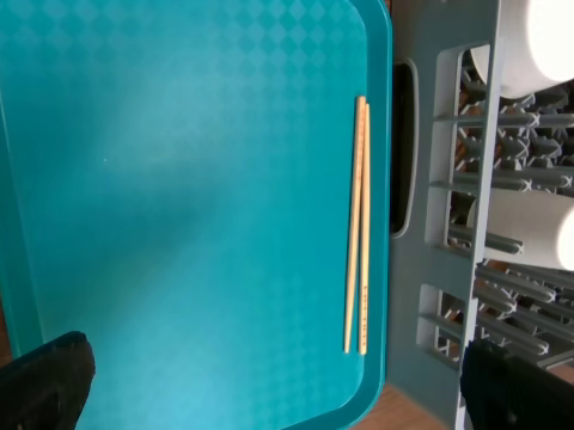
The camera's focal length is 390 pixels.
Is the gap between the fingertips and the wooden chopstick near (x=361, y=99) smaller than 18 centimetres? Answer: no
